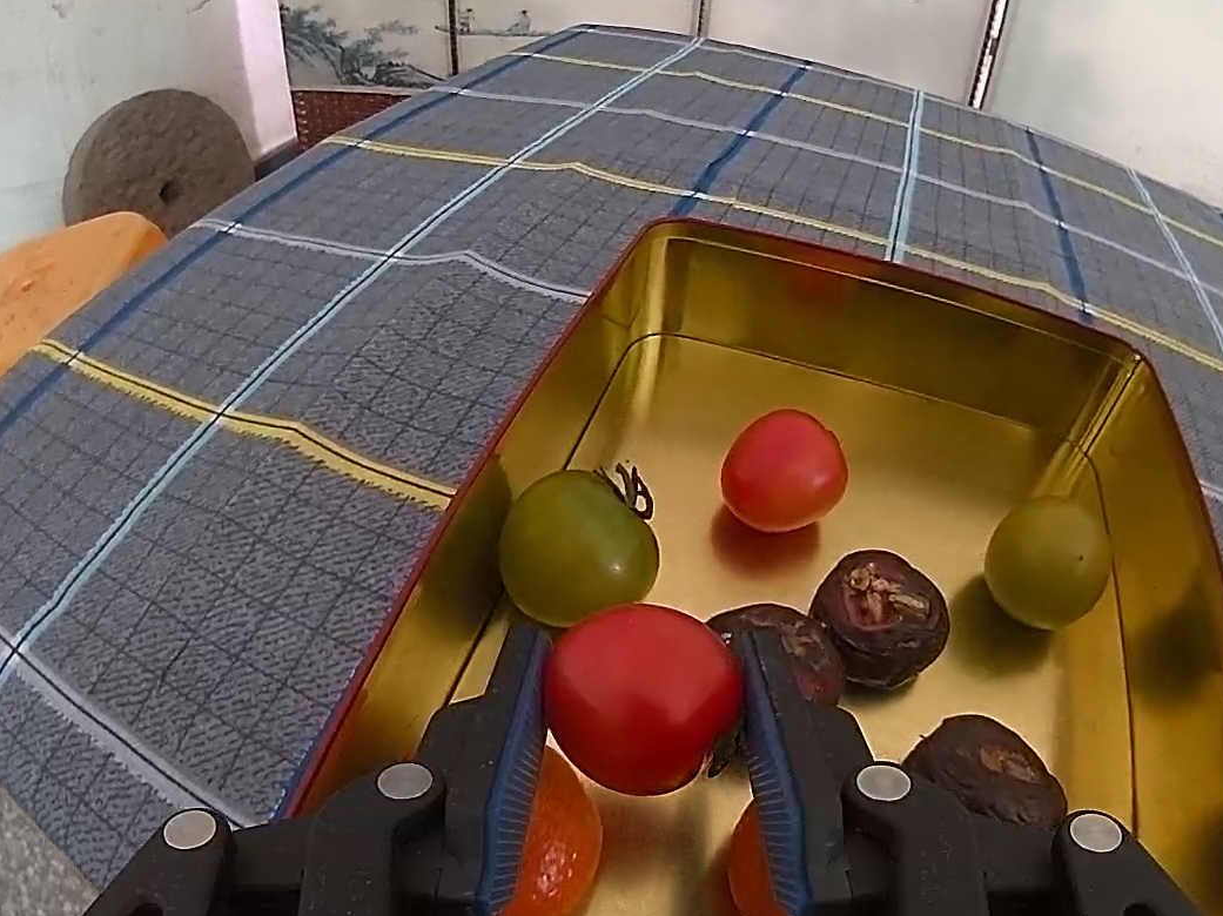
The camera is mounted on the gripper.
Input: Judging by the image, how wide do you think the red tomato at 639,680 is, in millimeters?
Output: 28
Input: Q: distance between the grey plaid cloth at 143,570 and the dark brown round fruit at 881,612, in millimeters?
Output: 200
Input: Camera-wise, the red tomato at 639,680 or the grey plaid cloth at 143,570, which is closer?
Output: red tomato
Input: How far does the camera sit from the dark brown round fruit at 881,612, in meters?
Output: 0.158
